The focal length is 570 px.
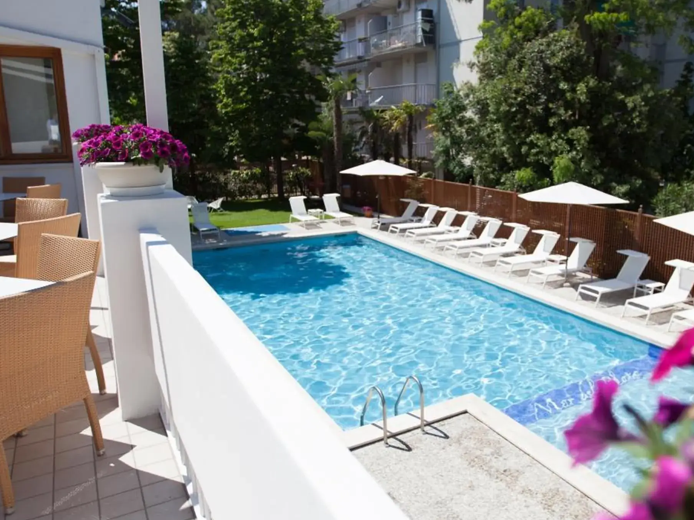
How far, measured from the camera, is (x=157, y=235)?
16.0ft

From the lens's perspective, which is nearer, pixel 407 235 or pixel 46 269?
pixel 46 269

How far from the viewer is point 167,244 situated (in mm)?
4510

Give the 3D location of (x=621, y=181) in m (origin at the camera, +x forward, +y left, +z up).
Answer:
(15.72, -8.11, 2.31)

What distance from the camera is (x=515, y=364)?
8.56 metres

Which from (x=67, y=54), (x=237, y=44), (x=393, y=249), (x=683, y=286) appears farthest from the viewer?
(x=237, y=44)

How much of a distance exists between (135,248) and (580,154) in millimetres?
13587

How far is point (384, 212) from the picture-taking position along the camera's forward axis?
20.0 metres

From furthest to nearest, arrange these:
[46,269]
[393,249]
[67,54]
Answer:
[393,249] > [67,54] > [46,269]

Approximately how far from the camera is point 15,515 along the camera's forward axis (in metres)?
4.15

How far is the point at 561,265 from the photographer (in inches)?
443

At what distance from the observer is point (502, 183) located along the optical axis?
1681 cm

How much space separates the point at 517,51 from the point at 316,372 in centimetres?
1403

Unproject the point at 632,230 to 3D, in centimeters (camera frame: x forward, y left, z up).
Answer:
(1089, -585, 60)

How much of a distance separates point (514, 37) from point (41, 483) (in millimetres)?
17864

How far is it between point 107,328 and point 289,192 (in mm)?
18665

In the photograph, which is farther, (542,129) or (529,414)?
(542,129)

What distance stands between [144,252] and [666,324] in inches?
320

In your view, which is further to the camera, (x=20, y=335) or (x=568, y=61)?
(x=568, y=61)

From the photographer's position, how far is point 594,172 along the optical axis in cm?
1520

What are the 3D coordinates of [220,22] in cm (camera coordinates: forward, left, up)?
(2831, 600, 1159)

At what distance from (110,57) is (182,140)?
3.87 metres

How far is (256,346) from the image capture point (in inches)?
99.6
